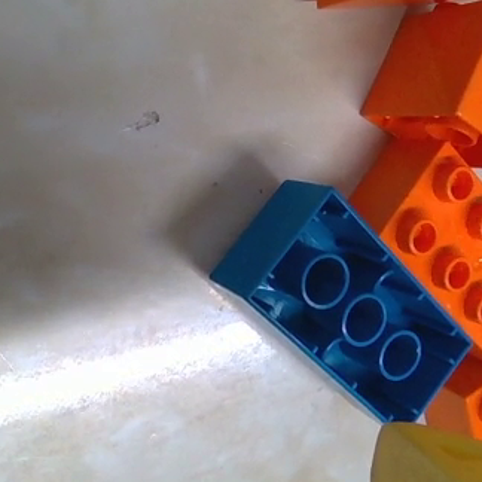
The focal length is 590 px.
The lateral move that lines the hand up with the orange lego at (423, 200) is 2.5 in right.
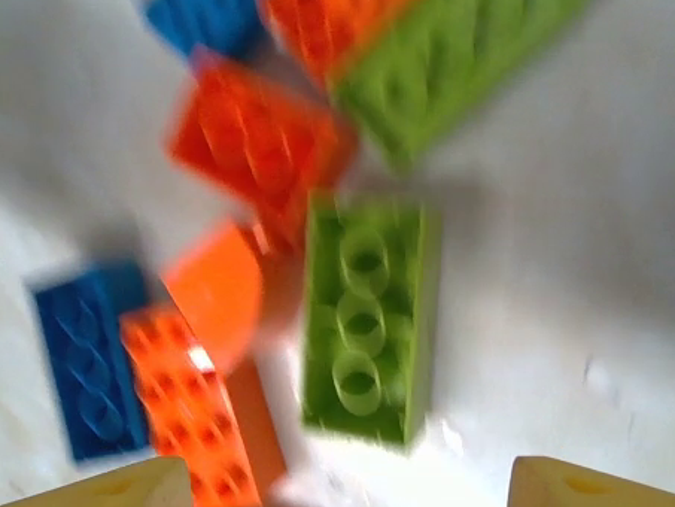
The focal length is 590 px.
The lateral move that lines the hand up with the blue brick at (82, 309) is 3.4 in left.
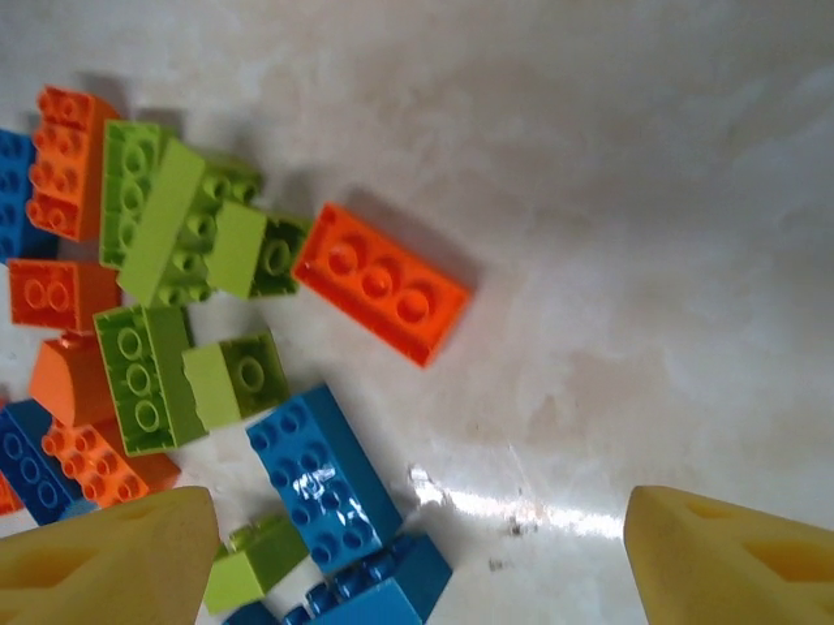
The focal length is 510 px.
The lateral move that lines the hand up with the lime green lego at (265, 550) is 2.4 in left.
